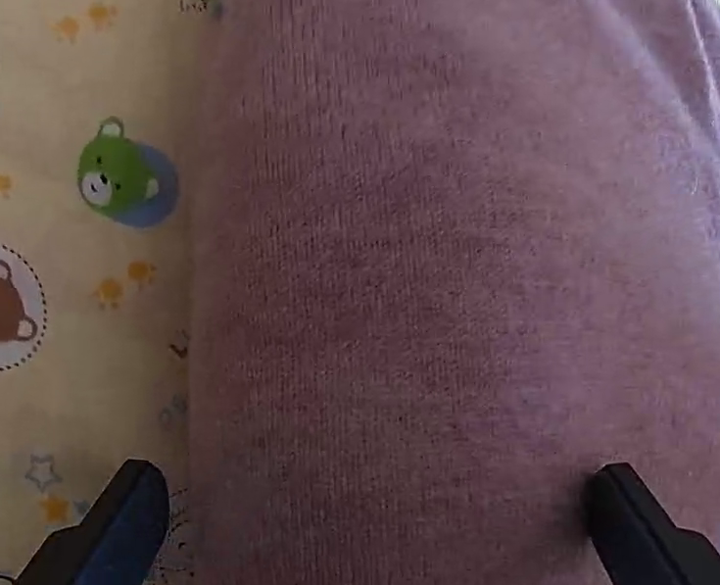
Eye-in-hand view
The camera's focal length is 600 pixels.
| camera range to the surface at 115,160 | 138 millimeters. |
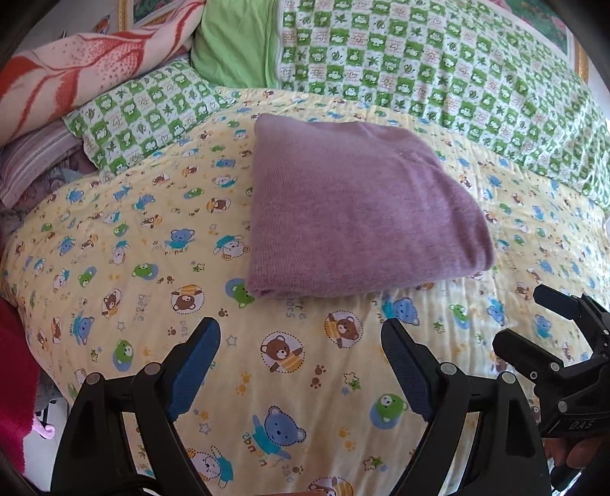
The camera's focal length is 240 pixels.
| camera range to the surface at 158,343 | 150 millimeters. |
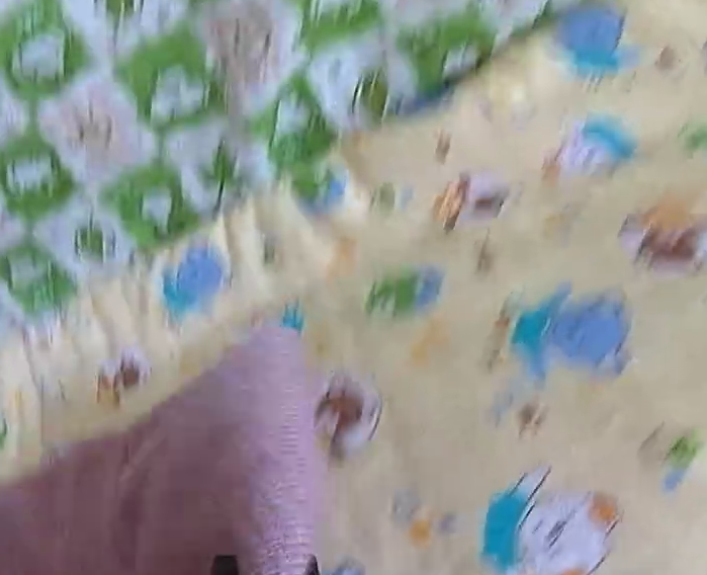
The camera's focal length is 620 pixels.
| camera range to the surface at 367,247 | 244 millimeters. |
